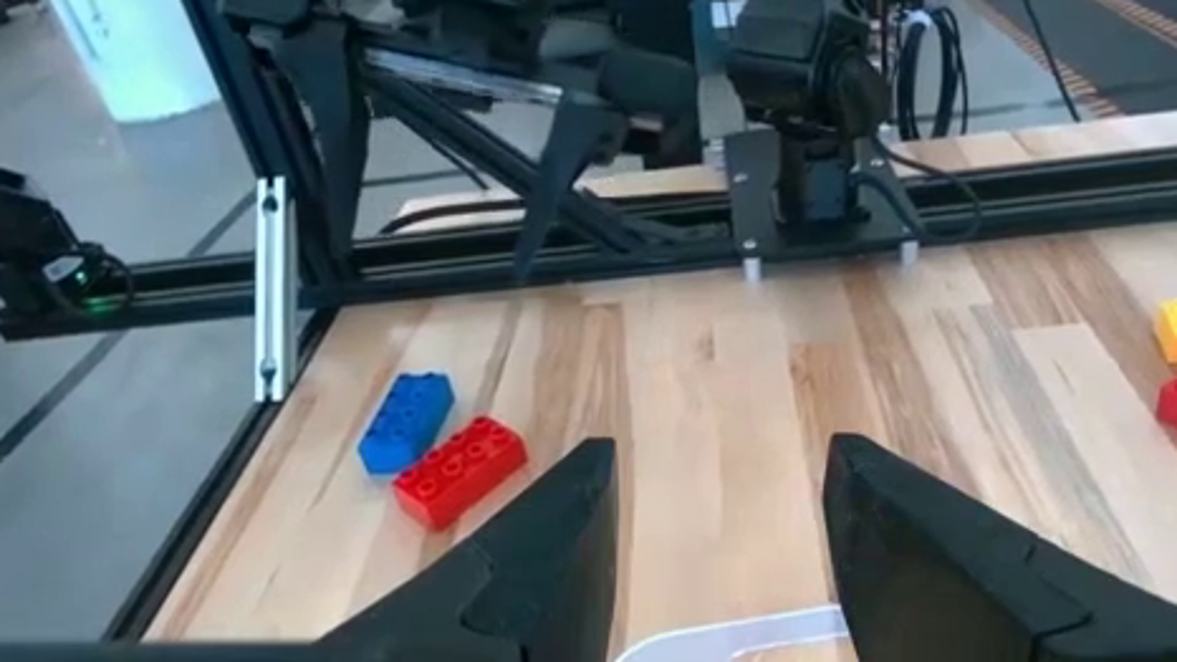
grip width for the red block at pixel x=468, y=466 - 3.5 cm
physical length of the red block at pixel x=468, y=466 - 6.5 cm
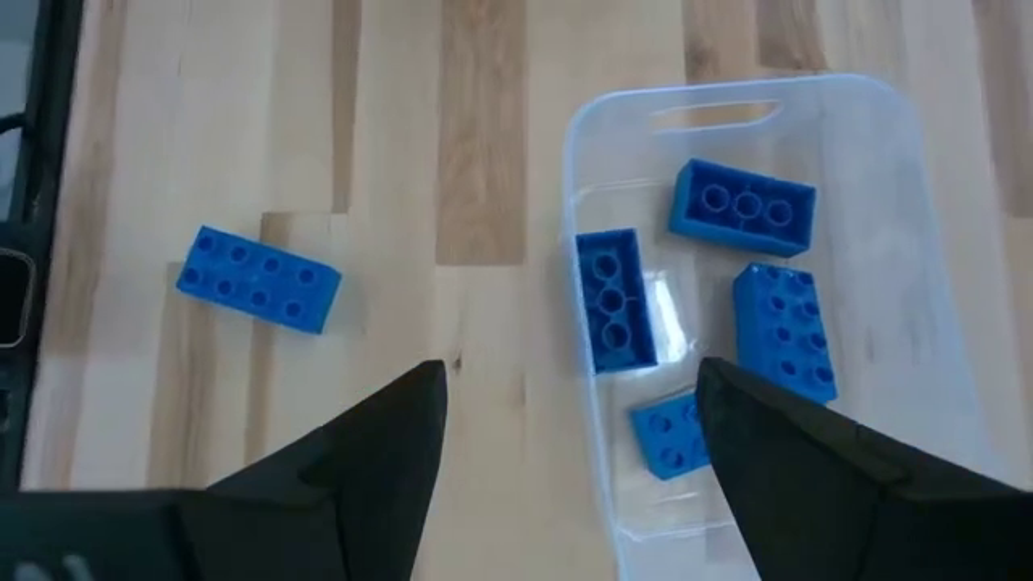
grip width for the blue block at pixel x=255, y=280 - 3.0 cm
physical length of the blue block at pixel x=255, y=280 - 6.4 cm
